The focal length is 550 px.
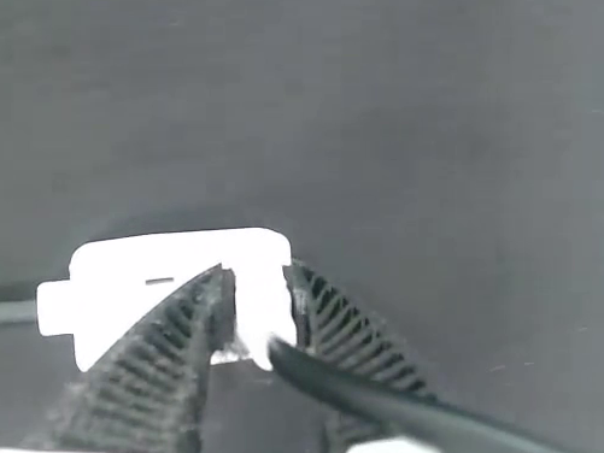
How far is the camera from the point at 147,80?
144mm

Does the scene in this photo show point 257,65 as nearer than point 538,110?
Yes

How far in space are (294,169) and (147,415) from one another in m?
0.087

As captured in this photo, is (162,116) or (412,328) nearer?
(162,116)

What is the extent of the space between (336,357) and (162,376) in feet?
0.102

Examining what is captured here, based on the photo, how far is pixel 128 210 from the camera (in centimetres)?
14.8

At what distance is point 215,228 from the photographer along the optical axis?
0.508ft

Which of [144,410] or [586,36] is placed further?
[586,36]

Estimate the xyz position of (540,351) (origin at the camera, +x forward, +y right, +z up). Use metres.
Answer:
(0.189, 0.081, -0.042)

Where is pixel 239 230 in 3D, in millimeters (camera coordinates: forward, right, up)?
(153, -18, -1)

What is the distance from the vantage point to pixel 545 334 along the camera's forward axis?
0.620 feet

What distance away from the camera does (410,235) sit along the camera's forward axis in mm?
171

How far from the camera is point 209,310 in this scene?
0.372 ft

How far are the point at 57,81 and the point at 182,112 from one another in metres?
0.032

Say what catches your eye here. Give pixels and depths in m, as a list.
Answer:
- black lead (459,429): 0.085 m

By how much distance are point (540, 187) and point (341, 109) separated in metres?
0.073

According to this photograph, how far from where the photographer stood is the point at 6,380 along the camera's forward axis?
149mm

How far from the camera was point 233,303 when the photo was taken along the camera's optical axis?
0.126 metres
